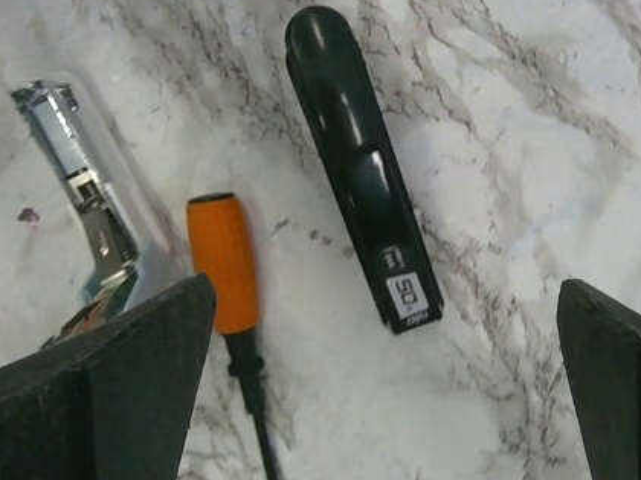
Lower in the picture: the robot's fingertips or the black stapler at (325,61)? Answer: the robot's fingertips
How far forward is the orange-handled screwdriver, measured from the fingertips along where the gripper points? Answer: 8.4 cm
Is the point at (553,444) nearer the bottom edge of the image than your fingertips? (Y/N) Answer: Y
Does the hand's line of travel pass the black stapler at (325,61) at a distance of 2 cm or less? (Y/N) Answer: N
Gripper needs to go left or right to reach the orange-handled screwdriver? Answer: left
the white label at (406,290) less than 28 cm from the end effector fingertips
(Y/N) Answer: Y
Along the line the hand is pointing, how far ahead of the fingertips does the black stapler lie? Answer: 12.1 cm
